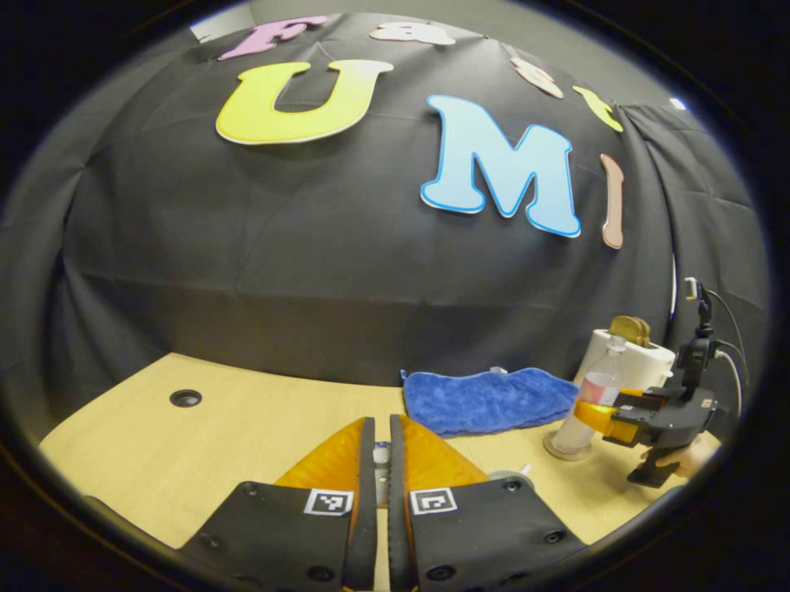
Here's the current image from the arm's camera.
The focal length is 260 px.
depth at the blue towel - 407 millimetres
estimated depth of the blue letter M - 400 millimetres
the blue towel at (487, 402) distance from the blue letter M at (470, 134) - 583 millimetres
